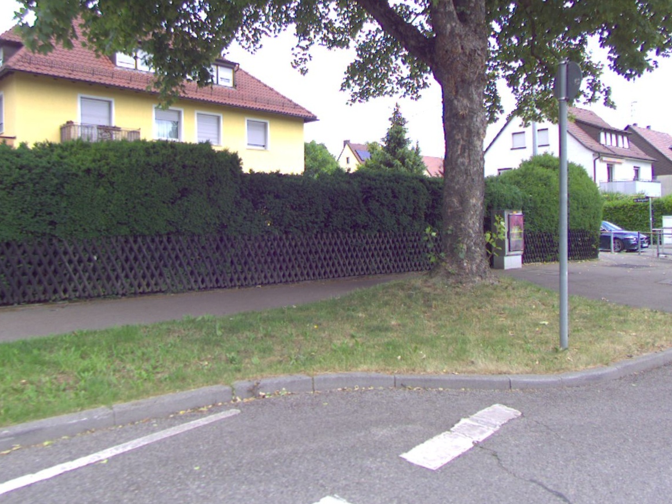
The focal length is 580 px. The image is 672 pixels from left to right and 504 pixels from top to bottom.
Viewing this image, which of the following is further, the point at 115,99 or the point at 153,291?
the point at 115,99

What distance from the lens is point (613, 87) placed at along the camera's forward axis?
42.3ft

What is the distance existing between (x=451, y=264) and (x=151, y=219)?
4788 mm

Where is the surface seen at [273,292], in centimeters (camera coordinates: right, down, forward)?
(-104, 64, 954)

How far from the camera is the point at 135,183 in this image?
28.8 ft

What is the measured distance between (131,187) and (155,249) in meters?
1.04

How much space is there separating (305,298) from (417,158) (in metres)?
19.0

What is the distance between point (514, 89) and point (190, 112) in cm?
1571

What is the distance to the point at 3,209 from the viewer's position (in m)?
7.50

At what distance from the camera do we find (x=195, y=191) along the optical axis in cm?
948

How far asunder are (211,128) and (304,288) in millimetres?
18243

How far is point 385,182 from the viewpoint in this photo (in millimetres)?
13046

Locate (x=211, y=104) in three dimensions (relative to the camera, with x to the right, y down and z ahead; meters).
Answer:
(-5.84, -6.64, 26.16)

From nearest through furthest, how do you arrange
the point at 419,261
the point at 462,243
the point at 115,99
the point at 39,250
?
the point at 39,250 → the point at 462,243 → the point at 419,261 → the point at 115,99

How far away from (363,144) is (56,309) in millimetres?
22094

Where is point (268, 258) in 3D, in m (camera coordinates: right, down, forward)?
(-1.25, 0.11, 10.57)

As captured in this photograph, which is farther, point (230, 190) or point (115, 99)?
point (115, 99)

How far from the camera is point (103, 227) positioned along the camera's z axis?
8.46m

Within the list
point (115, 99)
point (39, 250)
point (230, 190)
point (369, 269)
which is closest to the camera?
point (39, 250)

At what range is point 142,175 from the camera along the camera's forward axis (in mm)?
8879

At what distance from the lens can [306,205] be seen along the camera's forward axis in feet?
36.9

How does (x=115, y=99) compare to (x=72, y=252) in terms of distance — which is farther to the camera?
(x=115, y=99)

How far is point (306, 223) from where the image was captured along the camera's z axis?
36.9 ft
